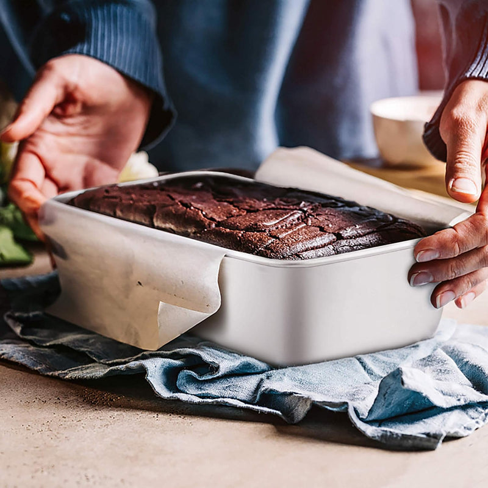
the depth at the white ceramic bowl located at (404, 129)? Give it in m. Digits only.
1.021
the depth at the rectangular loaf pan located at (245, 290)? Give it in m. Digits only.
0.667
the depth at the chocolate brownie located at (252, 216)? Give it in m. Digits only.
0.722
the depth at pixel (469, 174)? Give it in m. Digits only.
0.705
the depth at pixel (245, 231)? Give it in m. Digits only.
0.699
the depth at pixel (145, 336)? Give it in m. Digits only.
0.717
